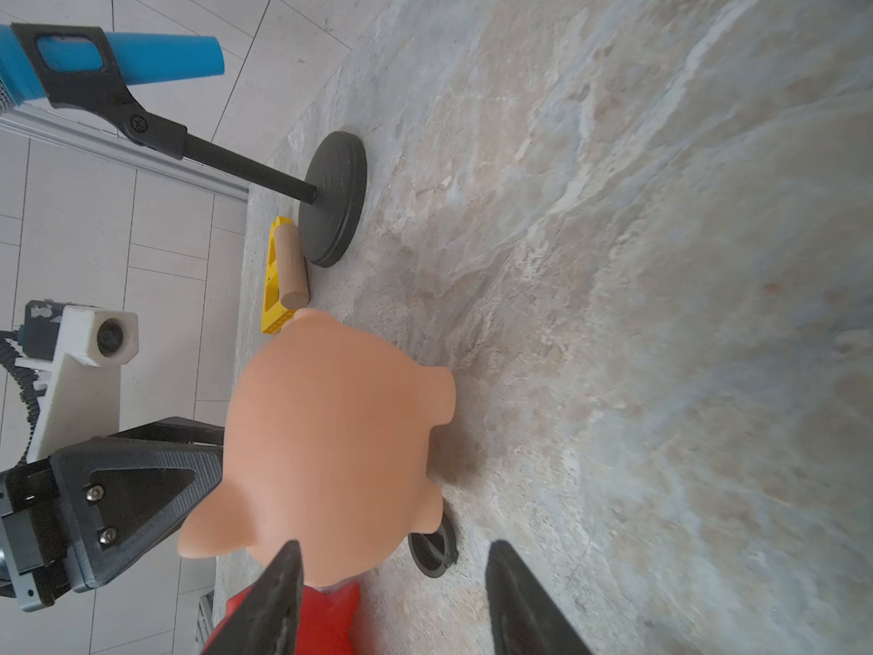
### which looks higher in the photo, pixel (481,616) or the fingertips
The fingertips

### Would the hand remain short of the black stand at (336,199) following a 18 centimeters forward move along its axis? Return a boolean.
True

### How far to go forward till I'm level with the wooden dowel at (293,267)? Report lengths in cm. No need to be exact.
32

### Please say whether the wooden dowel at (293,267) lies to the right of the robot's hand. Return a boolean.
False

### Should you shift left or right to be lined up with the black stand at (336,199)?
left

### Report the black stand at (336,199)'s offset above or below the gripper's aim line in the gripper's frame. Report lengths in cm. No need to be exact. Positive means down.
-5

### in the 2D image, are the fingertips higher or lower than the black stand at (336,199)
Lower

